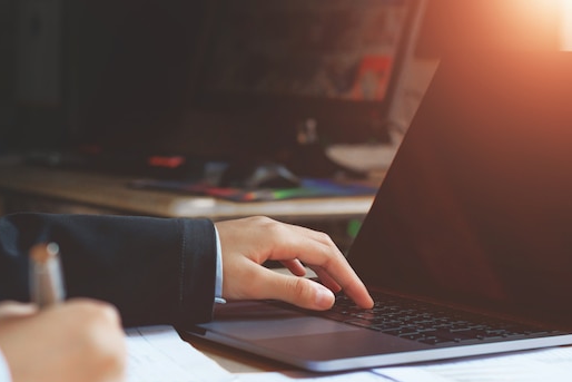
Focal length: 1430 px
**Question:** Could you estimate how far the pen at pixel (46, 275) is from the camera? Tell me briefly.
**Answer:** It's roughly 928mm from the lens.

